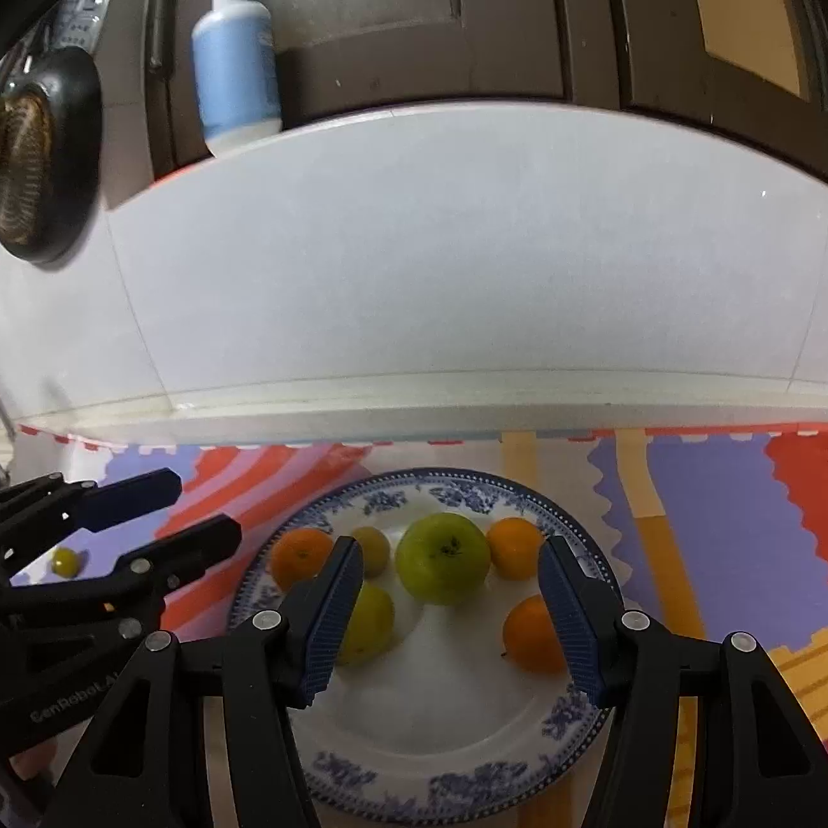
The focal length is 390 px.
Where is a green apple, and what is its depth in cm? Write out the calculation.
Position in the image: (442, 556)
Edges: (409, 592), (475, 525)
Size in the image = sqrt((475 - 409)**2 + (592 - 525)**2) = 94 px
Real size ~ 4.8 cm
Depth = focal length * real size / size in the image = 390 * 4.8 / 94 = 19.9 cm
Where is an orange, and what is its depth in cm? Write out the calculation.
Position in the image: (513, 539)
Edges: (510, 517), (524, 579)
Size in the image = sqrt((524 - 510)**2 + (579 - 517)**2) = 64 px
Real size ~ 3.5 cm
Depth = focal length * real size / size in the image = 390 * 3.5 / 64 = 21.3 cm
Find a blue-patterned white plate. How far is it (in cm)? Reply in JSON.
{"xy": [439, 731], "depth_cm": 14.7}
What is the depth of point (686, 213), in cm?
19.0
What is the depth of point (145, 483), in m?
0.135
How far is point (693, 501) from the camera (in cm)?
24.2
